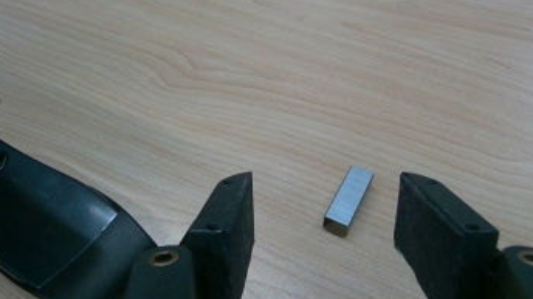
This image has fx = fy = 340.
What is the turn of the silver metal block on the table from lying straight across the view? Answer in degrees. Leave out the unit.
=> 61
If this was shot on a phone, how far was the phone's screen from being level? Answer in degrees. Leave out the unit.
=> 43
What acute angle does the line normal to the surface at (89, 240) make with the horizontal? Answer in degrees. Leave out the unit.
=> 85
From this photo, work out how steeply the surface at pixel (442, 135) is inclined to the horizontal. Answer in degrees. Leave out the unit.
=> 0
